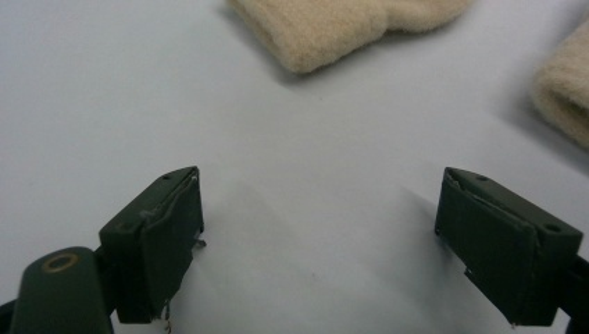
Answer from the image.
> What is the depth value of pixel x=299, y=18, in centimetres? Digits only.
13.0
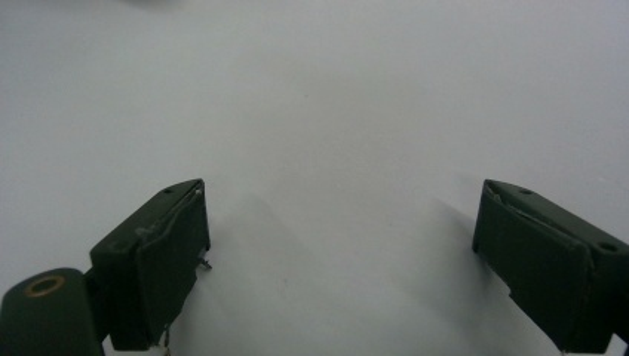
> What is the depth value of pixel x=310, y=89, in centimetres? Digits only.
13.4
